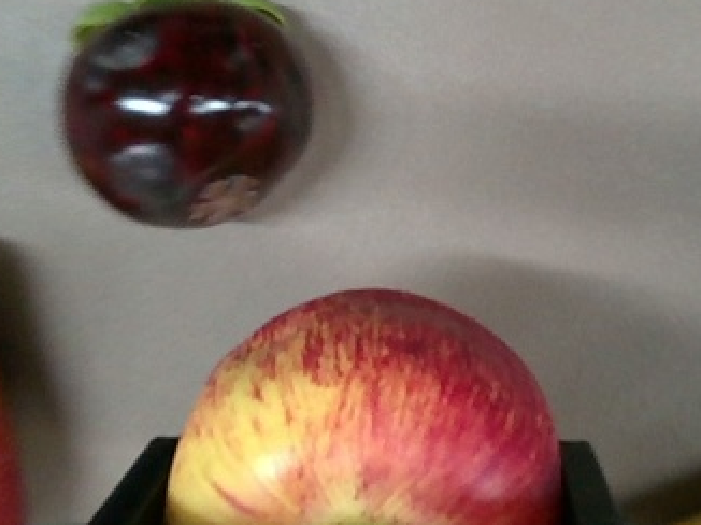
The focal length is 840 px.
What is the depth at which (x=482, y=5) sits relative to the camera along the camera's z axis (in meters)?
0.225

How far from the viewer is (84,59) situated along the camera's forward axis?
0.646ft

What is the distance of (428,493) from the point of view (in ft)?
0.436

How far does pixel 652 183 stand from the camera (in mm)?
227

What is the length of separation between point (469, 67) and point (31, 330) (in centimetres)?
15.2

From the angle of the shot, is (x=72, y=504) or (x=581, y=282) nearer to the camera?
(x=581, y=282)

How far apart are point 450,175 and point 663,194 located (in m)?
0.060

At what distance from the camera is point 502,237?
9.29 inches

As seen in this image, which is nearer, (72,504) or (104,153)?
(104,153)

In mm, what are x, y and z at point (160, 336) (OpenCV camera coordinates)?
(-56, 21, 255)

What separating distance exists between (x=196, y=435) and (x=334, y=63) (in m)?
0.125

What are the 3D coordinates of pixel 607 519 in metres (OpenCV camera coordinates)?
(0.039, 0.039, 0.128)

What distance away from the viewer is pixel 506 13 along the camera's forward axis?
0.736 feet

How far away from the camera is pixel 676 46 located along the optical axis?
21.9 cm

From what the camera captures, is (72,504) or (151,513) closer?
(151,513)

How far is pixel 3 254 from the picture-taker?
0.257 m
